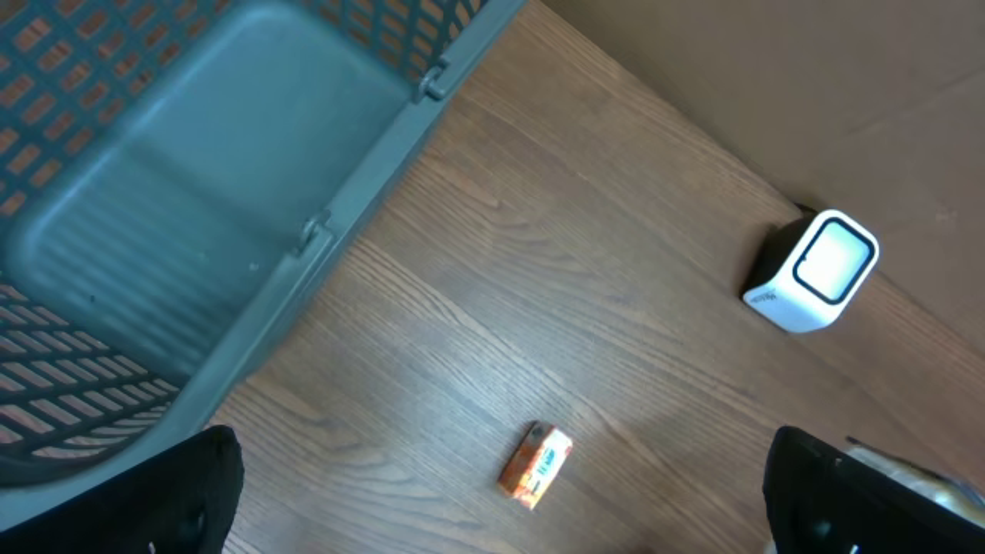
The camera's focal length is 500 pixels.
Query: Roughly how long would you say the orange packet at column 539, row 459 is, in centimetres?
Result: approx. 7.4 cm
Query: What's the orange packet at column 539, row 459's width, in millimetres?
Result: approx. 42 mm
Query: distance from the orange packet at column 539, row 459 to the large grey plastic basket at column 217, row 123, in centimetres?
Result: approx. 45.0 cm
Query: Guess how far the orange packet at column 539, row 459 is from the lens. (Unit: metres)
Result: approx. 0.466 m
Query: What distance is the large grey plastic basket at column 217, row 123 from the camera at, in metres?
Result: approx. 0.489 m
